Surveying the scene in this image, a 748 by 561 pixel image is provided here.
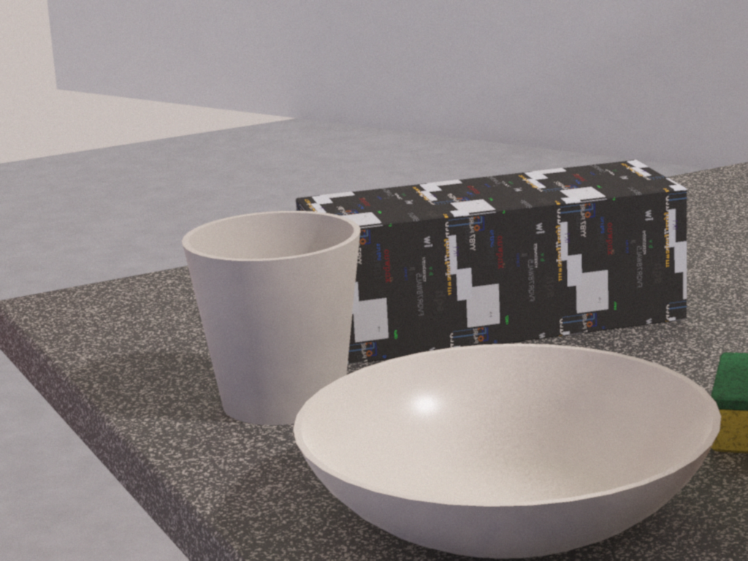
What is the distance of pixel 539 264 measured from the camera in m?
0.901

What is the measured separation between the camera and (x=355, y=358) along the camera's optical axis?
2.925 ft

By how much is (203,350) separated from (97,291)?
0.138m

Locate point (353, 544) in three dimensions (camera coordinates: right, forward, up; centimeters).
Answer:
(-0.8, 69.3, -10.6)

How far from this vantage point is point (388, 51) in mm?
5230

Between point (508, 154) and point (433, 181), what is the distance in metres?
0.347

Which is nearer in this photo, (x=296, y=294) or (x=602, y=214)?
(x=296, y=294)

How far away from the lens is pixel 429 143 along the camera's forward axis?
16.740 ft

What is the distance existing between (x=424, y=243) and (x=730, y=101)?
12.485 feet

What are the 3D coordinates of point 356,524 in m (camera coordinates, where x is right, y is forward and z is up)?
(-0.007, 0.710, -0.101)

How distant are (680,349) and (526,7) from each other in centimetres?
407.7

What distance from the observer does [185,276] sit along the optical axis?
1057mm

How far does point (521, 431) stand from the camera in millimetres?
763

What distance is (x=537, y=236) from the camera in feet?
2.942

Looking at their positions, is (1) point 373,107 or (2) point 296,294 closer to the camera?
(2) point 296,294

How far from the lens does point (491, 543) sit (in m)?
0.637

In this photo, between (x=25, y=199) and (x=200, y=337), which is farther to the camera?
(x=25, y=199)
